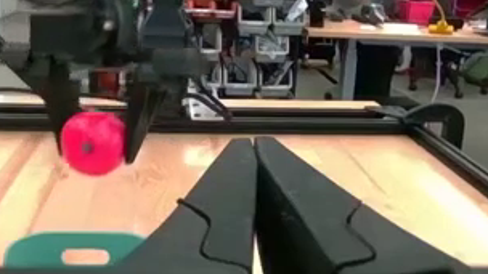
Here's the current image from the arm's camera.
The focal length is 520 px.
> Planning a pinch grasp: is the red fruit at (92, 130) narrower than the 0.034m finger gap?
no
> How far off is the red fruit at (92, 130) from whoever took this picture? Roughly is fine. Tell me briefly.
0.43m or so.
